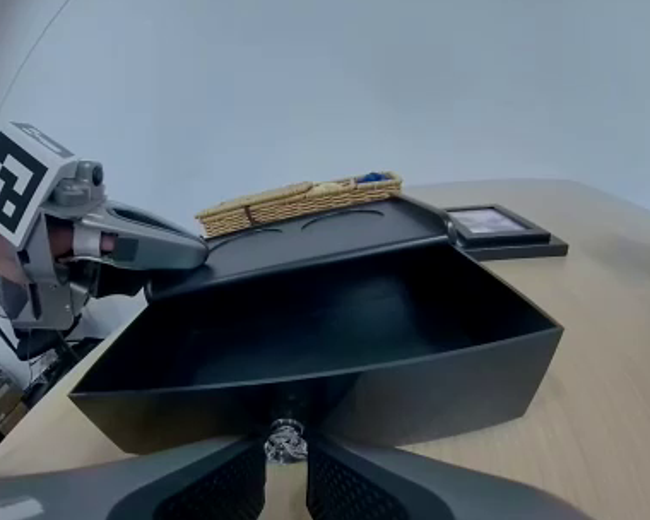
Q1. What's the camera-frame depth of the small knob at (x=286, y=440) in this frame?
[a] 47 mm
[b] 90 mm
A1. [b]

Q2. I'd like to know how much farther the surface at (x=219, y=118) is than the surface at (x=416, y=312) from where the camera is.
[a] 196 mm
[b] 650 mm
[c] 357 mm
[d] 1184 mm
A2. [b]

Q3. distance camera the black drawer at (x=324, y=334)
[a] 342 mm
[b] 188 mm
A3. [b]

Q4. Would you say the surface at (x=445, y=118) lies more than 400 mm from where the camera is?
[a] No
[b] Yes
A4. [b]

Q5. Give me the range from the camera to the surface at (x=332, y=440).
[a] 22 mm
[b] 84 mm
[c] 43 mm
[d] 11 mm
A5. [b]

